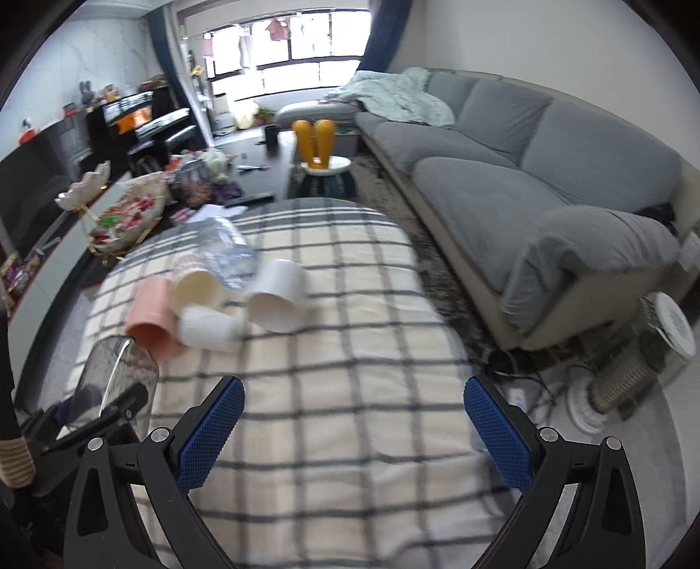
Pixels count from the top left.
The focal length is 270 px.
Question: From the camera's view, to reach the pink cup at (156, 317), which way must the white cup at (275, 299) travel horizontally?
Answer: left

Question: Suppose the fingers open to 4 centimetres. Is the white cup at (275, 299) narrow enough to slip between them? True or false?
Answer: false

